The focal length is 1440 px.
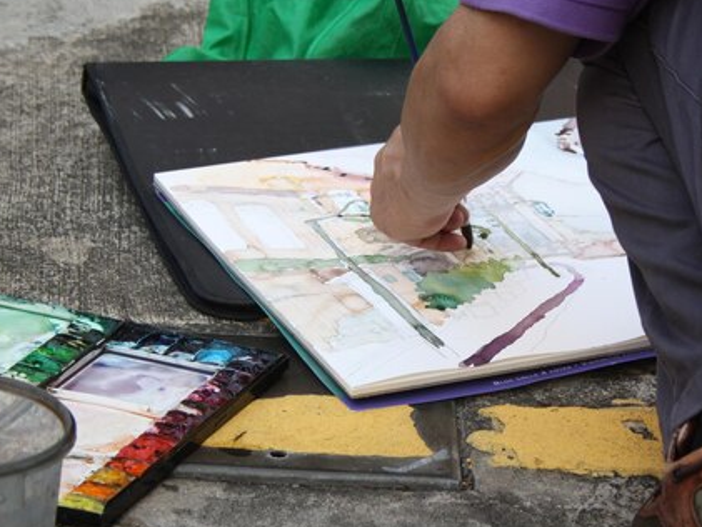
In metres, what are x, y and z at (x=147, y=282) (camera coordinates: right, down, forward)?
(-0.32, 0.03, 2.30)

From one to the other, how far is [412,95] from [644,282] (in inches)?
14.8

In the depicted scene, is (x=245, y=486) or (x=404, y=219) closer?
(x=245, y=486)

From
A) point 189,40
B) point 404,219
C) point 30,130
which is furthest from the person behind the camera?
point 189,40

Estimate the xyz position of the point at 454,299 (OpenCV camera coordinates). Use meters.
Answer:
(0.16, 0.05, 2.18)

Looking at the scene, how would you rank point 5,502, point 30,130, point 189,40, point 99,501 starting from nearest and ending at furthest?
point 5,502 → point 99,501 → point 30,130 → point 189,40

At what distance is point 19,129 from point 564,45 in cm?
150

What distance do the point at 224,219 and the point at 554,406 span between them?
630 mm

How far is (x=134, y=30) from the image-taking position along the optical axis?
3508mm

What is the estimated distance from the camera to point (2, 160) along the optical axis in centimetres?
268

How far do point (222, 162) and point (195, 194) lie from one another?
19 cm

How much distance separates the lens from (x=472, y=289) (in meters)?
2.22

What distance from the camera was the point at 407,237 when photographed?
2205 millimetres

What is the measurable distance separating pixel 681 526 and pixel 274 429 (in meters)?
0.58

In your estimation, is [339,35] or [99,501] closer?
[99,501]

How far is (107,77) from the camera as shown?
2.81 meters

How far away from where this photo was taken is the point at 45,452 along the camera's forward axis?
4.46 feet

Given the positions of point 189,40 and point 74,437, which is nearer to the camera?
point 74,437

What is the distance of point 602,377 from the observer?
7.02 ft

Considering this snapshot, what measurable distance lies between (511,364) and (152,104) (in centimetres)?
102

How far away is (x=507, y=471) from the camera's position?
190 cm

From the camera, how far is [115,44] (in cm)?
341

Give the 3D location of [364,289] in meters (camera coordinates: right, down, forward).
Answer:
(0.02, 0.04, 2.19)
